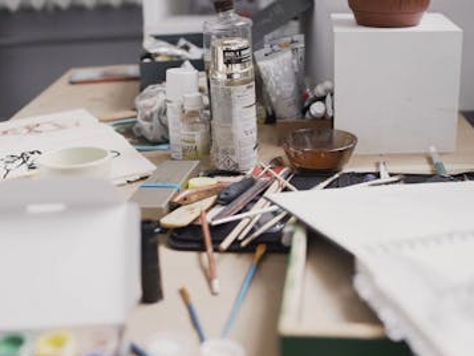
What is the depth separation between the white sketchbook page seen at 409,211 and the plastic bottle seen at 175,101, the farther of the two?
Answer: 1.0 feet
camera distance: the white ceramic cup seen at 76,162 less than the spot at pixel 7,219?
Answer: no
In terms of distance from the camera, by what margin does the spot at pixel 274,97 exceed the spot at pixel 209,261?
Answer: 1.3 feet
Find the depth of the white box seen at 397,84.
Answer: 4.8 feet
